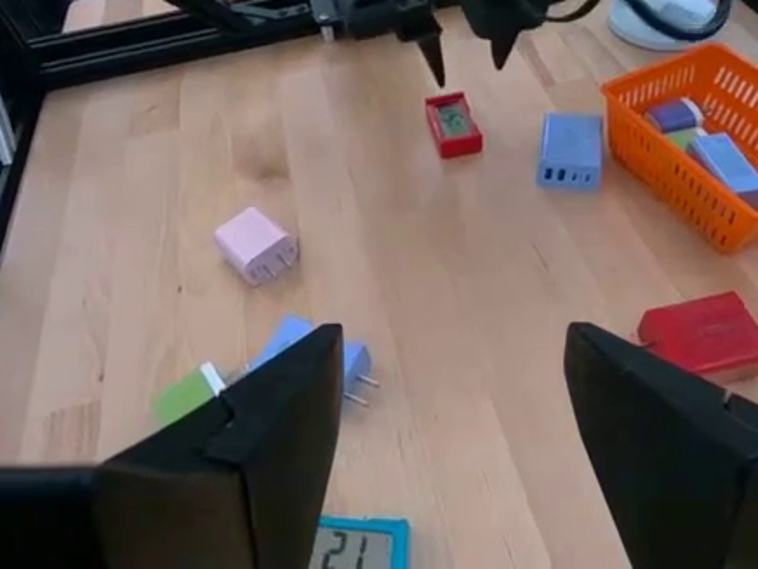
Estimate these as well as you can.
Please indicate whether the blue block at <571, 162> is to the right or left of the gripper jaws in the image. right
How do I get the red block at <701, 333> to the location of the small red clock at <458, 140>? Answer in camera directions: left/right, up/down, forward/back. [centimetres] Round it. left 13 centimetres, up 14 centimetres, forward 14 centimetres
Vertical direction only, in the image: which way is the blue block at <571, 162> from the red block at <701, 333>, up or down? up
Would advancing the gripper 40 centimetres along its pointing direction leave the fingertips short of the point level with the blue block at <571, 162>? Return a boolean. false
